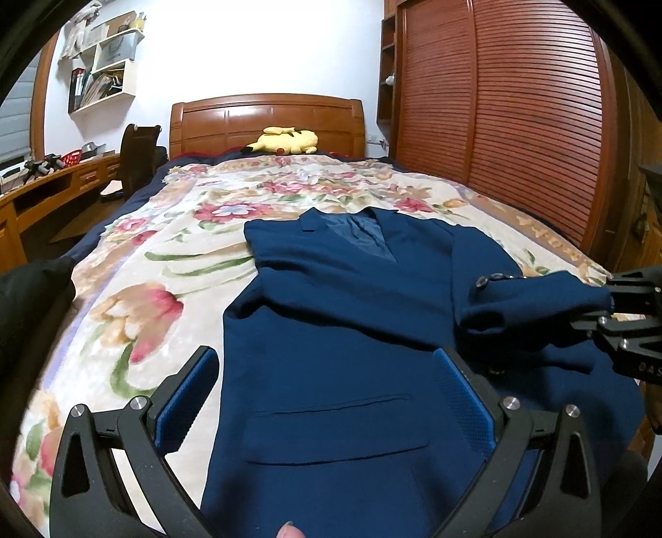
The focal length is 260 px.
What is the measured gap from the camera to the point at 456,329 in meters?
0.234

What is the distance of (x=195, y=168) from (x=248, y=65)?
0.923m

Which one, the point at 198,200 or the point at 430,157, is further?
the point at 430,157

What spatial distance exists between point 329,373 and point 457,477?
5.26 inches

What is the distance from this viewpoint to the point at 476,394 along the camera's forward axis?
69mm

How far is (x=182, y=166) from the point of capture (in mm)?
1210

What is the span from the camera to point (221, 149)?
1453 millimetres

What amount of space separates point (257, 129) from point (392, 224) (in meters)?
1.469

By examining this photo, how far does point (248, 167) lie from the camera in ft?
3.974

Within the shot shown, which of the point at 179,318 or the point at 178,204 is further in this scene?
the point at 178,204

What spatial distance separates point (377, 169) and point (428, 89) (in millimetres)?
632

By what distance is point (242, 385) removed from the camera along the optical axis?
0.183 m

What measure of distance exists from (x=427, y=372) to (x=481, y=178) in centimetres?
111.4

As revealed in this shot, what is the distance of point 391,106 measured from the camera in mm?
1555

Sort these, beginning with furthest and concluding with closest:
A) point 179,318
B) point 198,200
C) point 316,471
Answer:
point 198,200 → point 179,318 → point 316,471

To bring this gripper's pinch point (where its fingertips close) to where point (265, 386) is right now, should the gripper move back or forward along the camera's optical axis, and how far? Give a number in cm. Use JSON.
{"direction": "forward", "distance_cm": 5.4}

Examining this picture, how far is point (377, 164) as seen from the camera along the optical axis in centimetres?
145.3

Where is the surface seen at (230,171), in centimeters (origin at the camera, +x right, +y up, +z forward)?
(-47.1, 54.1, 114.6)

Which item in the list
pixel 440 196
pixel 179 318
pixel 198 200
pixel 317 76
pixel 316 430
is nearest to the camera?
pixel 316 430

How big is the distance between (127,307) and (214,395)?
19.1 cm

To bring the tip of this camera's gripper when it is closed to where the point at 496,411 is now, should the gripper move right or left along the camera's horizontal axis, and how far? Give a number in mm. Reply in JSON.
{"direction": "right", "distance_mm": 54}

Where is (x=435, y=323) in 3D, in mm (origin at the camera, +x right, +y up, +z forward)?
(116, -46, 247)

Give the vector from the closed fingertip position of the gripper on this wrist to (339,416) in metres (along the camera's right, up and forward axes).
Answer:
(0.011, -0.064, 0.034)

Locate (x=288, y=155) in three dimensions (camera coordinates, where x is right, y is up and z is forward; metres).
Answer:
(-0.223, 0.770, 1.458)

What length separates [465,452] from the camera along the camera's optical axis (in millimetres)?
130

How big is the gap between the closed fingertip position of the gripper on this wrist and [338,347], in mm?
103
